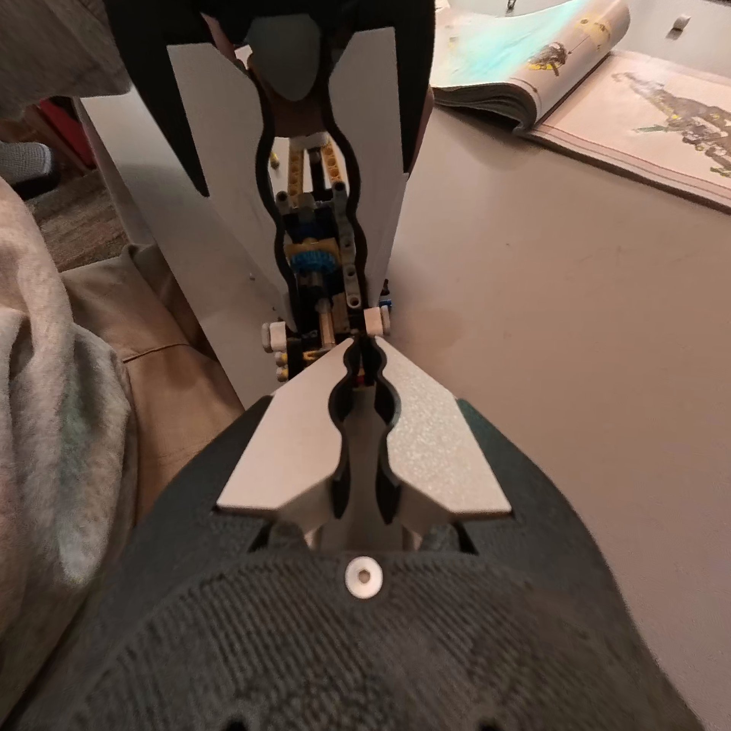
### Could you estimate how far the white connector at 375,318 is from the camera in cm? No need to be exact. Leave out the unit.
15

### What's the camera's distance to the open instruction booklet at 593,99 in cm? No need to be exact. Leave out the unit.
24

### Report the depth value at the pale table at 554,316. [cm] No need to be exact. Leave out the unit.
18

